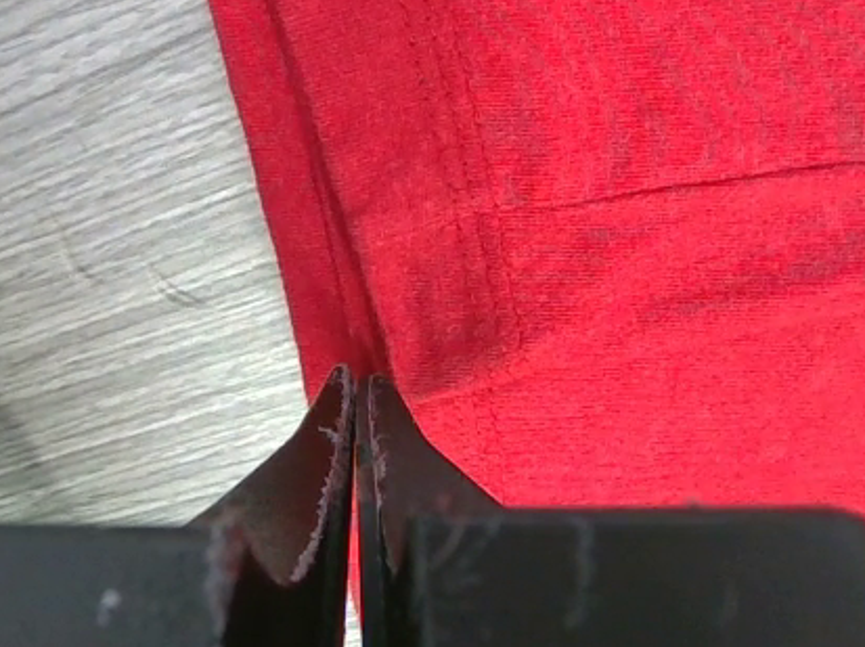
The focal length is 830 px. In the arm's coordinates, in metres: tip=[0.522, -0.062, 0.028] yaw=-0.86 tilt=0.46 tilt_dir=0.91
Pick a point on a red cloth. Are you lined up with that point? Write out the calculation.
Red cloth: pixel (639, 84)
Spot straight below the gripper: (363, 366)
Error right in the picture ≈ 0.044 m
Error up in the picture ≈ 0.054 m
Picture right, in the arm's axes = (cos(yaw), sin(yaw)) = (cos(-0.86), sin(-0.86)) = (0.652, -0.758)
Picture up, in the arm's axes = (-sin(yaw), cos(yaw)) = (0.758, 0.652)
Move = error right · picture right + error up · picture up = 0.044 · (0.652, -0.758) + 0.054 · (0.758, 0.652) = (0.070, 0.002) m
New position = tip + move = (0.522, -0.062) + (0.070, 0.002) = (0.592, -0.060) m
Distance to move = √(0.070² + 0.002²) = 0.070 m
Lined up (within 0.02 m)? 0.070 ≥ 0.02, so no
